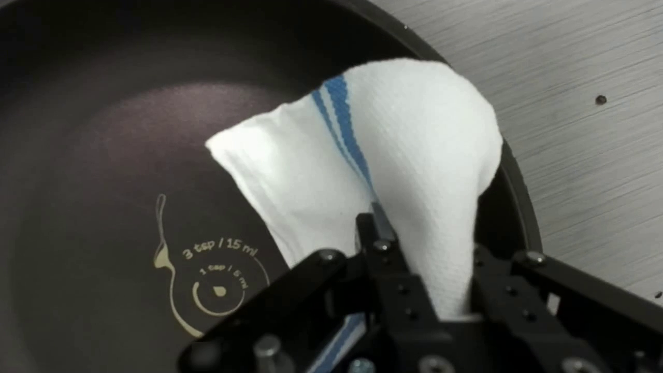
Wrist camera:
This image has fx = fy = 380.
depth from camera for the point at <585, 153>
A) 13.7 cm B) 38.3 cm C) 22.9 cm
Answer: C
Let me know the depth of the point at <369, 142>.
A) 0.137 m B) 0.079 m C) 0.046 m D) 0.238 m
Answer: A
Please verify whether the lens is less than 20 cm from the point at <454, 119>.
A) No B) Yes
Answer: B
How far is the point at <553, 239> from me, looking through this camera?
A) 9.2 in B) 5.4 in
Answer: A
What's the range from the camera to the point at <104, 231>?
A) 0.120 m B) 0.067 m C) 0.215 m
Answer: C
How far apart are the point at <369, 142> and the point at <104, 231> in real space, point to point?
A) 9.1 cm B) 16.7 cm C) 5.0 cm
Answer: B
